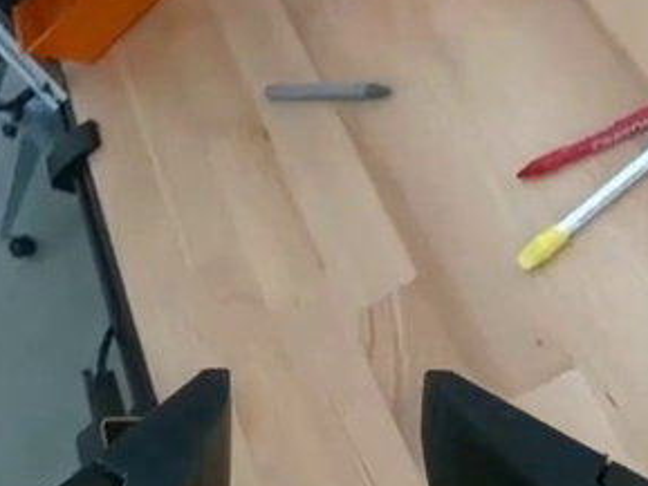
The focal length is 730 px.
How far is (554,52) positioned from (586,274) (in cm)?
11.4

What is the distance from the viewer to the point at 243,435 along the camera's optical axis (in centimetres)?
42.2

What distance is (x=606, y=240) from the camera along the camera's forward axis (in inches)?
13.34

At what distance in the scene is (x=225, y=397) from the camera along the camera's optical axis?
94 millimetres

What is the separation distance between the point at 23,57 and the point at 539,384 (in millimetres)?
472

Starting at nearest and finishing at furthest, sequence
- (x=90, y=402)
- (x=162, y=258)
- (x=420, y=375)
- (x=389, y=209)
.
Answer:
(x=420, y=375), (x=389, y=209), (x=90, y=402), (x=162, y=258)

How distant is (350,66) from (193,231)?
147 millimetres

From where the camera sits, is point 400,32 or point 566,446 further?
point 400,32

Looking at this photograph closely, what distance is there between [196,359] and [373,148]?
0.171m

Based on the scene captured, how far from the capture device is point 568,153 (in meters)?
0.353

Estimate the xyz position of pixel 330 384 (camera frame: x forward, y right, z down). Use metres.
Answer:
(0.398, 0.003, 0.078)

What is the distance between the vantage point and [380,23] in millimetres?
436

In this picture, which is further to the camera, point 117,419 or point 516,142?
point 117,419

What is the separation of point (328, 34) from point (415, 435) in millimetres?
247

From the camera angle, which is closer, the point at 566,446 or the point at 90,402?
the point at 566,446

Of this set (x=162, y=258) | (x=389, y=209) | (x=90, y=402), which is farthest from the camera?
(x=162, y=258)

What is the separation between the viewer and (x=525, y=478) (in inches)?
2.89

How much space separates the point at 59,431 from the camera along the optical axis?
68.17 inches

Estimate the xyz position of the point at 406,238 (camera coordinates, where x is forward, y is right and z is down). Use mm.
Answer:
(394, 43, -2)

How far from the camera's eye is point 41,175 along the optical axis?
1.992 meters

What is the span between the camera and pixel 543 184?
36.1 cm

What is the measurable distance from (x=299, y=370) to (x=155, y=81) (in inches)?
10.07

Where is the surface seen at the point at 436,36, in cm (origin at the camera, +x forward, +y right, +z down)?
(41.3, 6.1, -11.4)
